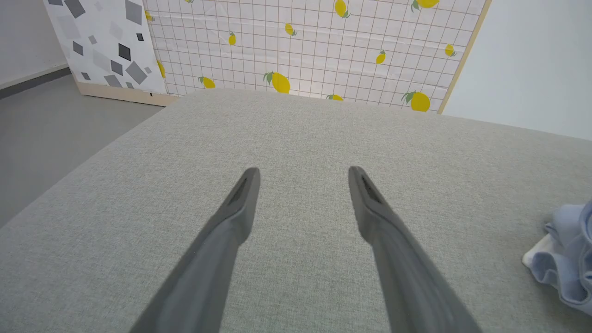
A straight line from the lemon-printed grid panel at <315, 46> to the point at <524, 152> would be 714 mm long.
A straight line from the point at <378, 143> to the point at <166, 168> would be 279 mm long.
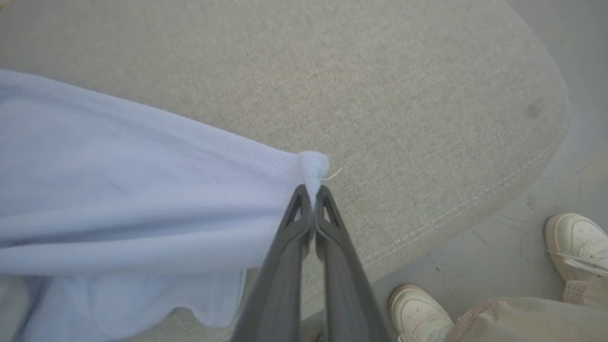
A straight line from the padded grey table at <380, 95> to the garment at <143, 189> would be 184 mm long.
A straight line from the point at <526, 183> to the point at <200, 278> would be 239 mm long.
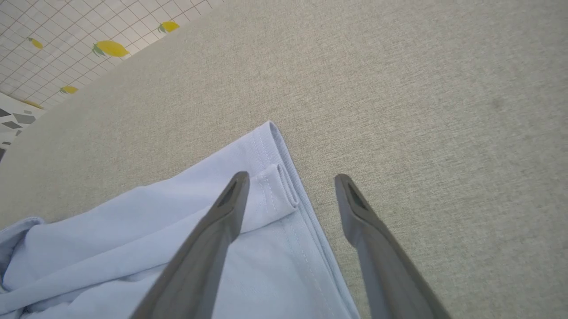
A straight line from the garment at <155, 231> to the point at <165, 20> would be 849 mm long.
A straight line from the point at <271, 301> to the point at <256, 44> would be 247 mm long.
